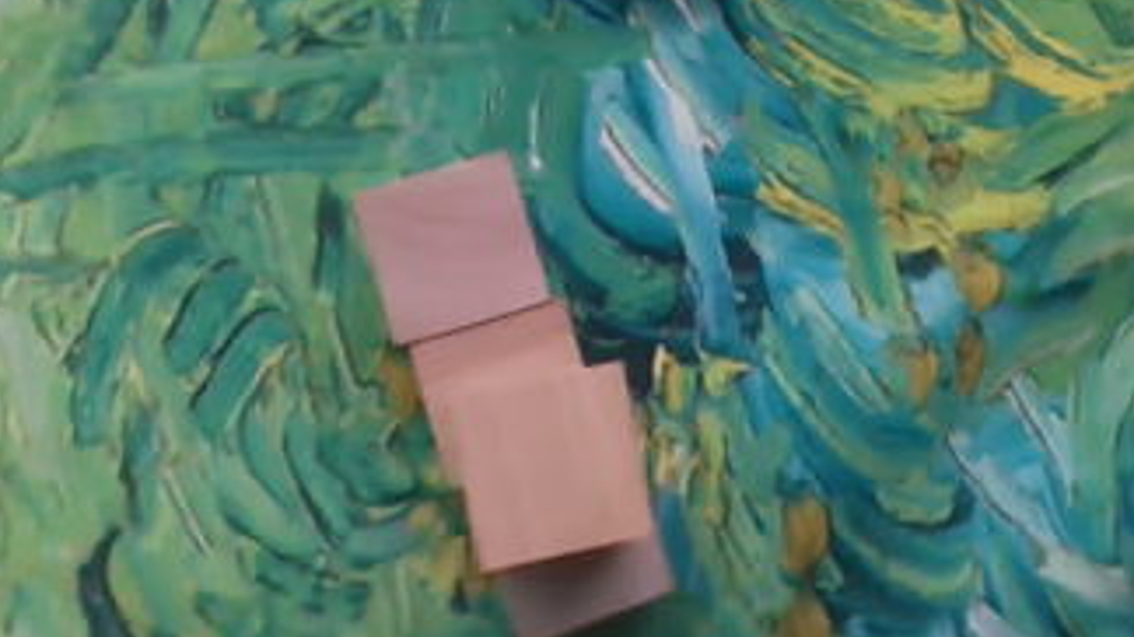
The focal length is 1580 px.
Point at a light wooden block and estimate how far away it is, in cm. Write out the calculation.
Location: (537, 432)
Endpoints: (460, 482), (637, 442)
Size in the image = √((637 − 460)² + (482 − 442)²) = 181 px
True size ≈ 3.1 cm
Depth = focal length × true size / size in the image = 1580 × 3.1 / 181 = 27.1 cm
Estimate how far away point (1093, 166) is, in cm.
35.5
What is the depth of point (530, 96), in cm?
32.7
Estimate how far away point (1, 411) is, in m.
0.302
